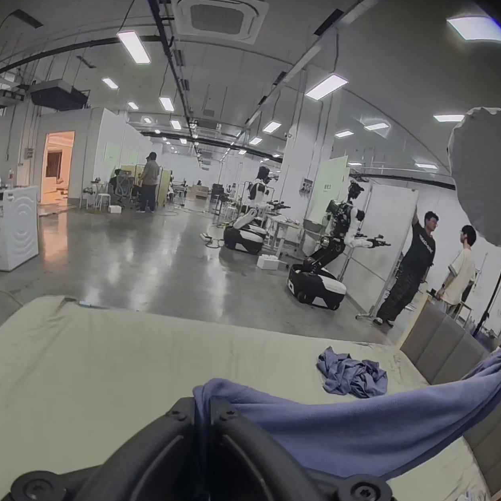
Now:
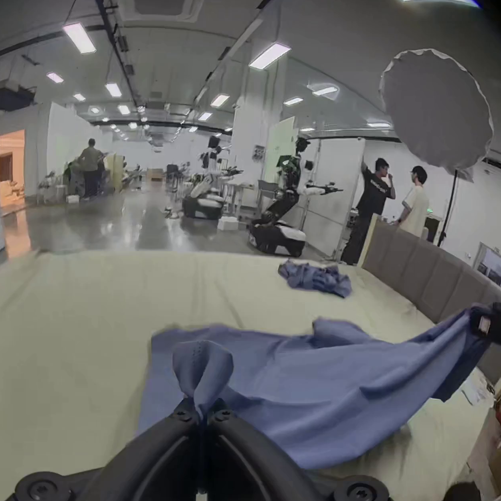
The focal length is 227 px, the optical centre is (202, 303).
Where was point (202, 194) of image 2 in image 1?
[245, 226]
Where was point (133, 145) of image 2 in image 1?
[181, 158]
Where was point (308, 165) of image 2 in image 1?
[359, 214]
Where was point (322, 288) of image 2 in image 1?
[359, 394]
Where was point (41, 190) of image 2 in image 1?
[84, 195]
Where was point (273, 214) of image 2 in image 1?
[316, 262]
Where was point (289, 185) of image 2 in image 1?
[337, 233]
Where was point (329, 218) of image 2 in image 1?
[373, 271]
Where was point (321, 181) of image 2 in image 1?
[369, 231]
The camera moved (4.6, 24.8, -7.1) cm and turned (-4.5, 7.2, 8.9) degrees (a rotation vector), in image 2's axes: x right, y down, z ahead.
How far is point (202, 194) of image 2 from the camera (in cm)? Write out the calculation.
Same point in image 1: (245, 226)
Lens distortion: too large to triangulate
Depth: about 402.0 cm
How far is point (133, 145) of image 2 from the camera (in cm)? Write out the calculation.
Same point in image 1: (181, 158)
Lens distortion: too large to triangulate
Depth: about 579.2 cm
